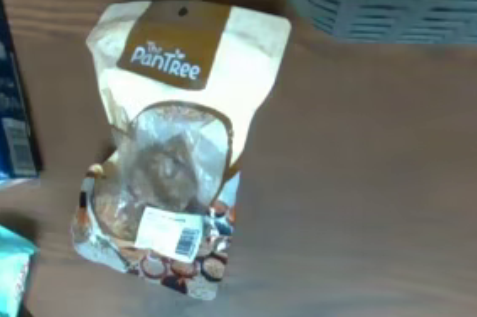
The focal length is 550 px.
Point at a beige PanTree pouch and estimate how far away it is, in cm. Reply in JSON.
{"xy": [187, 56], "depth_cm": 39.0}
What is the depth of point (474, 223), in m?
0.401
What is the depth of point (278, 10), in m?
0.428
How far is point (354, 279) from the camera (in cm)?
41.7
